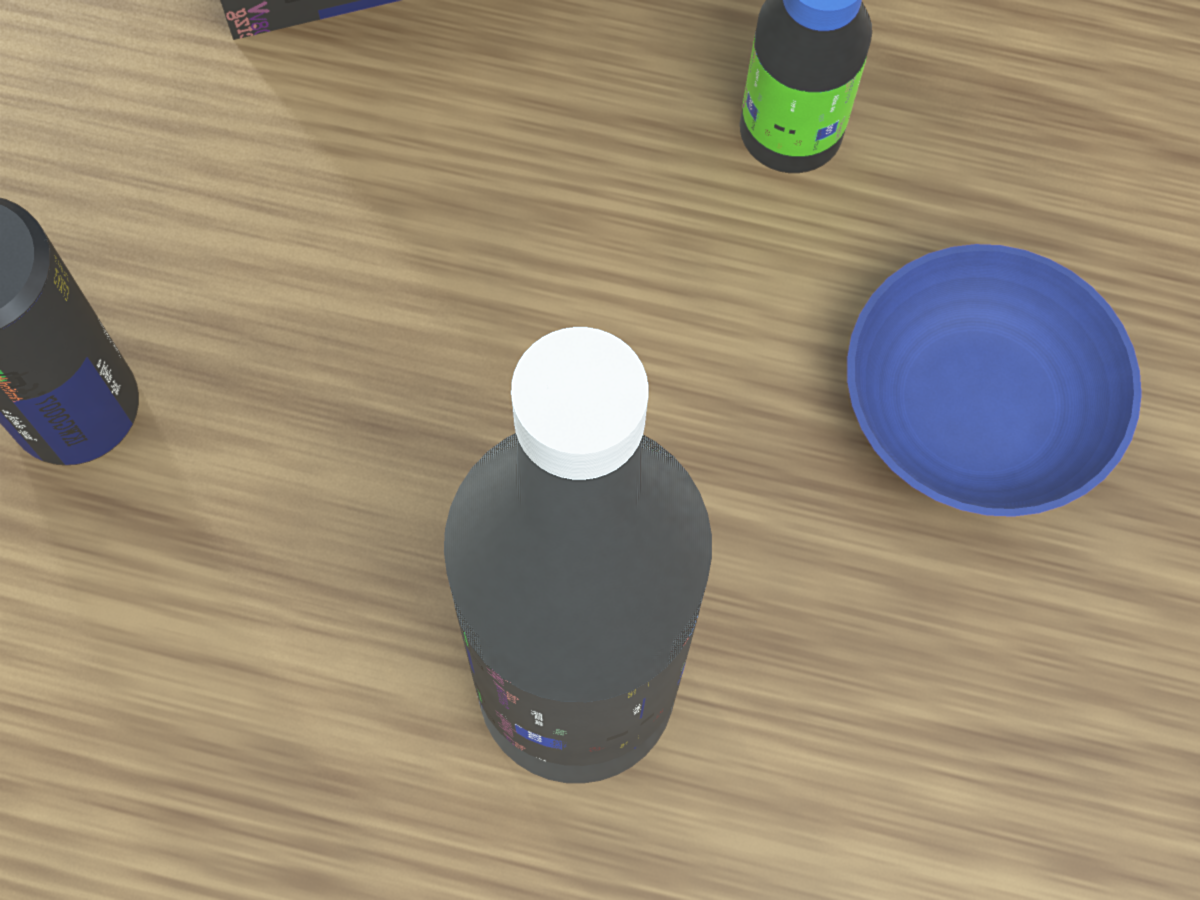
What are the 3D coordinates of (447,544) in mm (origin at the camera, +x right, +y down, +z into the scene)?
(-43, 27, 480)

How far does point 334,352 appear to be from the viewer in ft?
2.31

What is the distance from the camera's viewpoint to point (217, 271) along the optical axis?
0.72 m

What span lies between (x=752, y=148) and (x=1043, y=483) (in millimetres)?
189

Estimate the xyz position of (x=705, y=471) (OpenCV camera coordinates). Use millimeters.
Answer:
(43, 9, 689)

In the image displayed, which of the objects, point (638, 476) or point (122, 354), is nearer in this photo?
point (638, 476)

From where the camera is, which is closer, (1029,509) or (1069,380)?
(1029,509)

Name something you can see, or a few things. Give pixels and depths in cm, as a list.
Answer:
- bowl (994, 380): 70.0 cm

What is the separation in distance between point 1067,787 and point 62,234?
46.5cm

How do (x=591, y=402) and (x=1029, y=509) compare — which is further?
(x=1029, y=509)

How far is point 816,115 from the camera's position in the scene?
27.24 inches

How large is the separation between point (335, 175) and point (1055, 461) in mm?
323

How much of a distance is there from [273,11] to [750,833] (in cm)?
40.2

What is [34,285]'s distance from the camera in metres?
0.57

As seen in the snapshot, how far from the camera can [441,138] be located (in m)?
0.74

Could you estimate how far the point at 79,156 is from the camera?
73.4 centimetres

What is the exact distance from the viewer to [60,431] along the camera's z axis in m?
0.65

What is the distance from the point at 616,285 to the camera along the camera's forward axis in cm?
71.7
